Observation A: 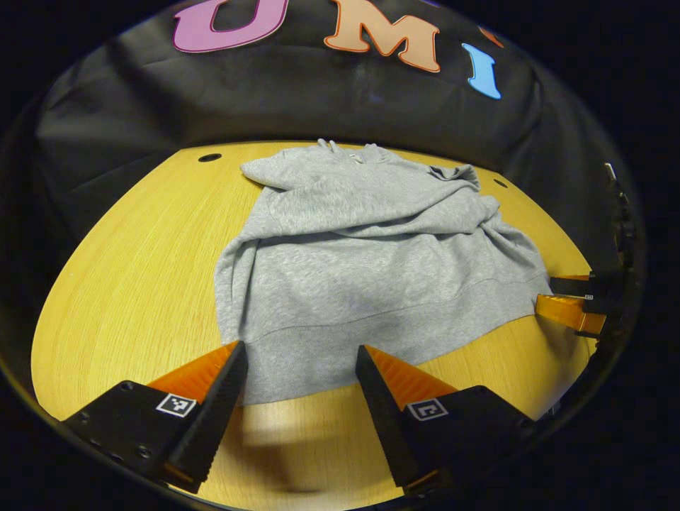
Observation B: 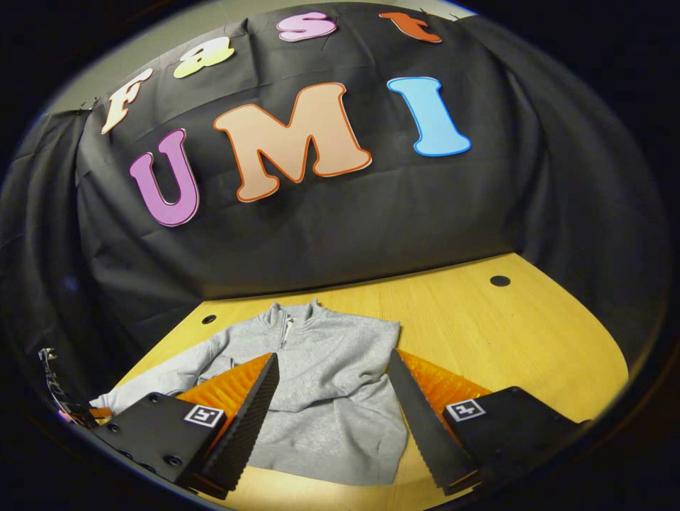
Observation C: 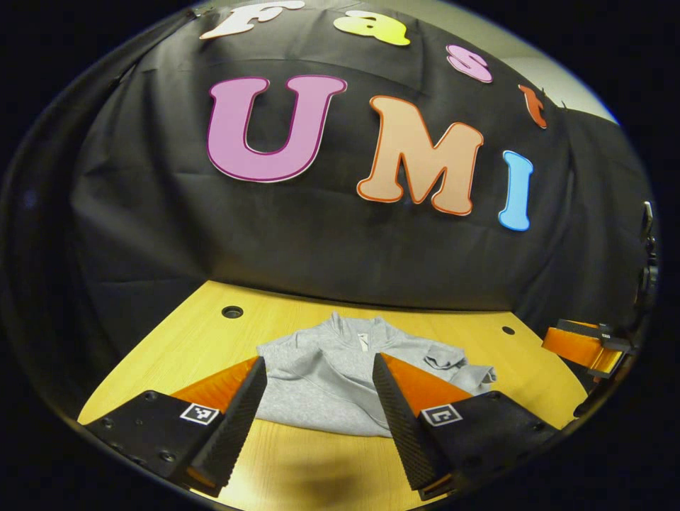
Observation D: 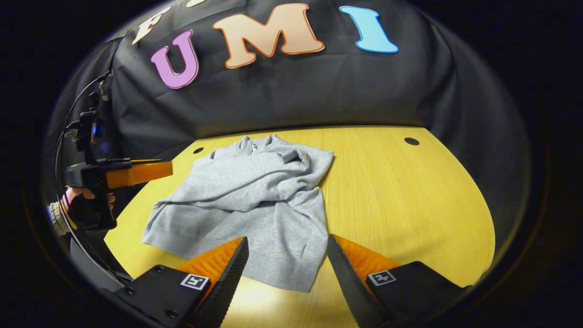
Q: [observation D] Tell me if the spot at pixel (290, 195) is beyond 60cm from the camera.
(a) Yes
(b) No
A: b
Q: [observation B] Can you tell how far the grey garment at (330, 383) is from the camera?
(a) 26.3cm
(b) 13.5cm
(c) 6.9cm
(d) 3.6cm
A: a
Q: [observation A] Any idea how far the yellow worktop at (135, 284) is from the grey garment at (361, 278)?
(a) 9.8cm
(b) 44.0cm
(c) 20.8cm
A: c
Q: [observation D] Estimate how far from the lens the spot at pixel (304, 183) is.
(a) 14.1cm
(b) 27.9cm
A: b
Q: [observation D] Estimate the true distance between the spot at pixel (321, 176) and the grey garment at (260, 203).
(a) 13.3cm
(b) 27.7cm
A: a
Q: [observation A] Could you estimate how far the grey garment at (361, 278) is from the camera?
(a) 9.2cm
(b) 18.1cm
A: b
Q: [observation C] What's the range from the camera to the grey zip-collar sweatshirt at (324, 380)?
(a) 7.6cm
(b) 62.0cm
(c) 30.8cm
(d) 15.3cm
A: c
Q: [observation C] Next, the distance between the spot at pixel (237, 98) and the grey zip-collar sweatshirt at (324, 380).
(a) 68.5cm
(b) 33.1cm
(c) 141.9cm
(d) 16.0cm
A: a
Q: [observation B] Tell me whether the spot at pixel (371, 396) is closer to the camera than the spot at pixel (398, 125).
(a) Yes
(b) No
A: a
